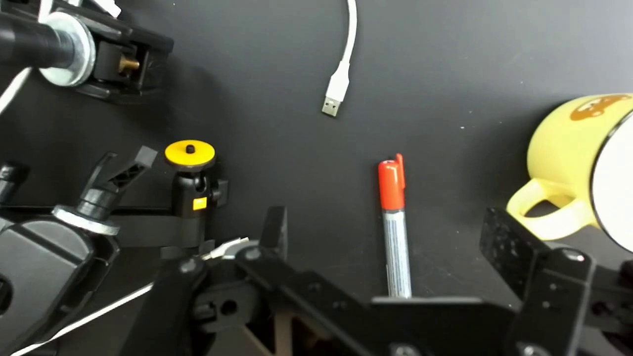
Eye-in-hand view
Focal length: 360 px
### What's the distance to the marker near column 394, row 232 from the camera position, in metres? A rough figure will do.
0.29 m

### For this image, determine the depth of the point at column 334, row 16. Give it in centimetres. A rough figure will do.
27 cm

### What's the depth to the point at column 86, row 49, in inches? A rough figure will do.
7 in

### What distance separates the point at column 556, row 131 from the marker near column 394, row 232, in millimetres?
131 mm

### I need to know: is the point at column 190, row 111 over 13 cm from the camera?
yep

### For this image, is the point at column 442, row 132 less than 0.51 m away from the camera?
yep

